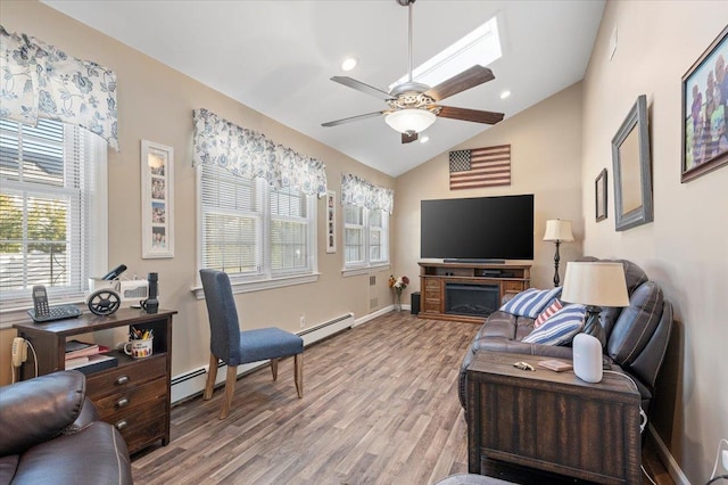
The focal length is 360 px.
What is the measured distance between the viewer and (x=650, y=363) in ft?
5.90

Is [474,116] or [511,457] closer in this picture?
[511,457]

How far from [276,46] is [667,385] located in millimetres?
3407

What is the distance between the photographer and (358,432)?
238 cm

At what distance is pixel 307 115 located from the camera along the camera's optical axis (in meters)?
3.90

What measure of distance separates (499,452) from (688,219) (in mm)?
1428

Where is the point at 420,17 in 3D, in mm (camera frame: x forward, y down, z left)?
(3010, -1856, -465)

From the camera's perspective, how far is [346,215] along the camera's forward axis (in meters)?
5.36

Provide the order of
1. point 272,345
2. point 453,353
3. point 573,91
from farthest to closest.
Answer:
point 573,91
point 453,353
point 272,345

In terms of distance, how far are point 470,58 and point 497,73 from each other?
1.57 ft

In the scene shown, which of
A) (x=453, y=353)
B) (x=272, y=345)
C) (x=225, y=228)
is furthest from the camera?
(x=453, y=353)

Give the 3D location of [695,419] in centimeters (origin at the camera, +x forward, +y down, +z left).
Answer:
(166, 81, -151)

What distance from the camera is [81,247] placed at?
224 cm

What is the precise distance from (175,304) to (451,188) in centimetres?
487

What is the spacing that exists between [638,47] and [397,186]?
4.54m

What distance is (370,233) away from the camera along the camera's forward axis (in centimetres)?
605

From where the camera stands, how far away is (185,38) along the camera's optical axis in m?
2.53

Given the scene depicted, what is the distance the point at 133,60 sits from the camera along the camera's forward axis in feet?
8.14

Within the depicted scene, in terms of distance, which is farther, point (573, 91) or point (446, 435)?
point (573, 91)

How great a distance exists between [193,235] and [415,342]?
292 cm

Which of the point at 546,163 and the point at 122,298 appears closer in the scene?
the point at 122,298

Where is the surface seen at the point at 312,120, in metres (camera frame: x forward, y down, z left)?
(4.02, -1.35, 0.57)

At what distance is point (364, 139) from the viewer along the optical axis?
4.92 metres
